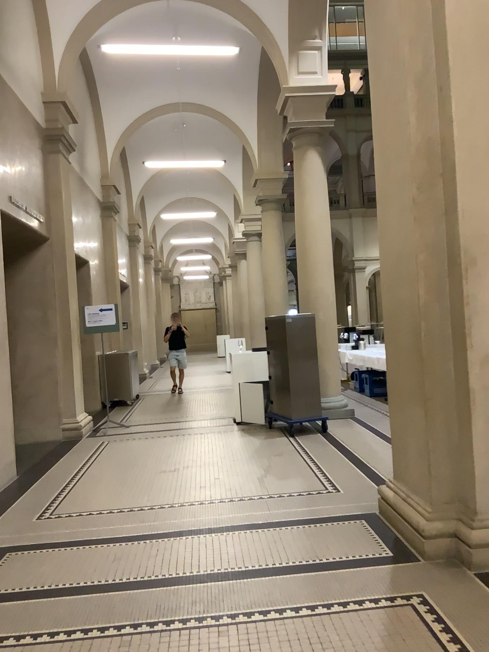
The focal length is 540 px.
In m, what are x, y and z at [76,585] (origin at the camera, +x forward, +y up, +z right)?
(3.02, -1.45, -0.94)

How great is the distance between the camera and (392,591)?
2752 millimetres

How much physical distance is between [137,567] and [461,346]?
228cm

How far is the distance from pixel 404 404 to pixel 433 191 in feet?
4.32

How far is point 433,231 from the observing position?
3.18 meters

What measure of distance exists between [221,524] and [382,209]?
93.9 inches

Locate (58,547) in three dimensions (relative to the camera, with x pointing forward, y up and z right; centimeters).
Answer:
(357, -147, -123)

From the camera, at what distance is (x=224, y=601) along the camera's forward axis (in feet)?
9.08

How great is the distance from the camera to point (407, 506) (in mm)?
3355

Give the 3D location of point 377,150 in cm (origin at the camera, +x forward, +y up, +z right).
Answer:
(367, 117, 89)

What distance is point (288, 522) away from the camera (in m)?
3.76

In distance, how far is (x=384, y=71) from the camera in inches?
139

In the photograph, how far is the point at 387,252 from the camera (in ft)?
11.1

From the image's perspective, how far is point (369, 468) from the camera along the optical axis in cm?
489

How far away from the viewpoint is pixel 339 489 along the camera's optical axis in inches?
173

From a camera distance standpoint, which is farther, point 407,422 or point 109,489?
point 109,489

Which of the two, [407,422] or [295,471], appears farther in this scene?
[295,471]

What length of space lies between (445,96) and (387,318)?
4.40 ft

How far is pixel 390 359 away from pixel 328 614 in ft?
5.17

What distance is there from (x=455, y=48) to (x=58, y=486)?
4.51 m

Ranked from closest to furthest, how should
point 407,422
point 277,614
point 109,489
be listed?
1. point 277,614
2. point 407,422
3. point 109,489

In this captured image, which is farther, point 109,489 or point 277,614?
point 109,489

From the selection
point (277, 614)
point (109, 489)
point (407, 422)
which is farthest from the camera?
point (109, 489)
